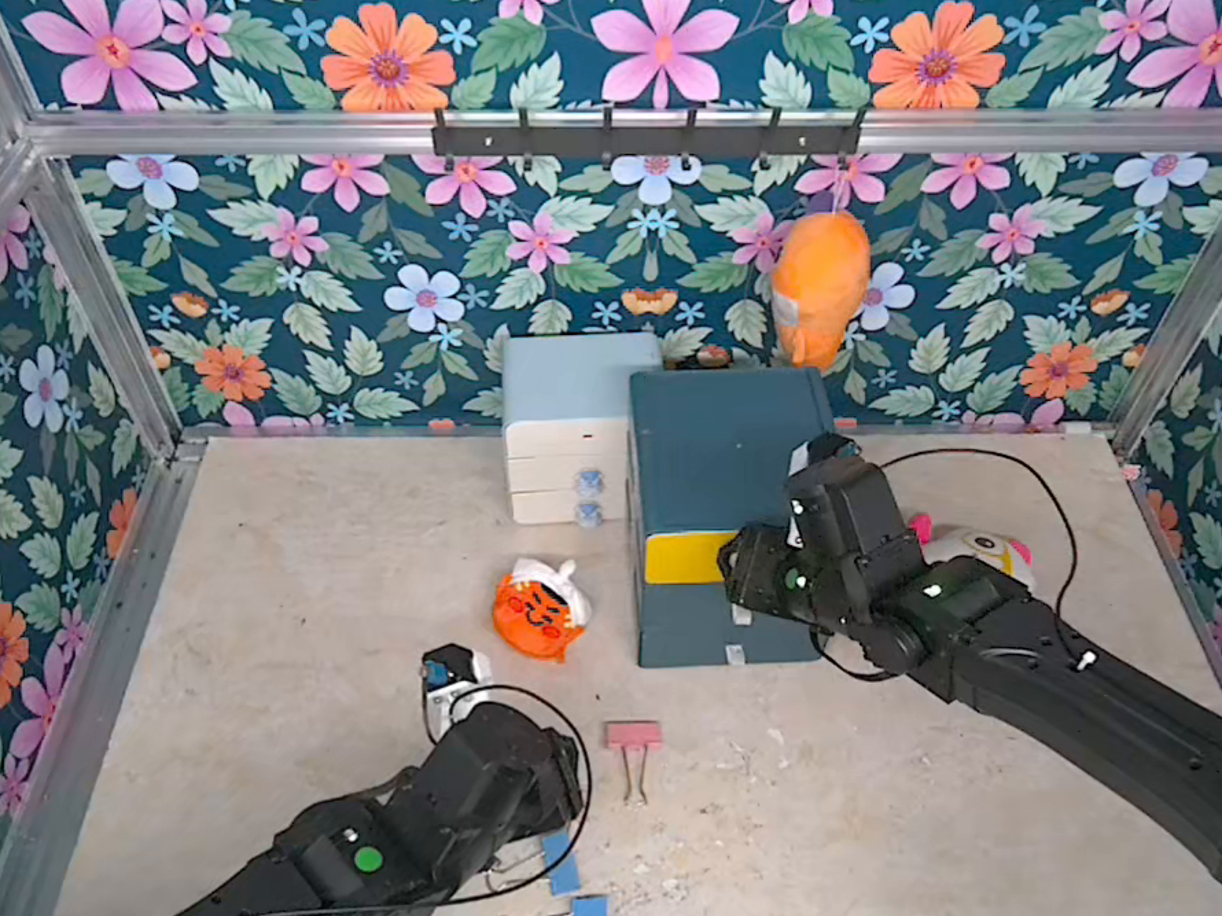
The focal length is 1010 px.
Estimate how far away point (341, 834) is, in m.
0.572
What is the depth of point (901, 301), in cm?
113.6
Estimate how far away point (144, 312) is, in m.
1.136
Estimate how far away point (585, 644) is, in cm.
103.1
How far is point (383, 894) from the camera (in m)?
0.548
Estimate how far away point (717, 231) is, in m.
1.058
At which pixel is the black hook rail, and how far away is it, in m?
(521, 142), 0.939 m
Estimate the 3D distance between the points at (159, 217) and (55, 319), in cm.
15.3
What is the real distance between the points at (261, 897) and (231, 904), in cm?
1.6
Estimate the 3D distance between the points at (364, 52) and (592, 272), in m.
0.319
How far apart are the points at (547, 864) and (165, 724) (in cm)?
40.6
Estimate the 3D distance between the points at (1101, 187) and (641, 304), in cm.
48.5
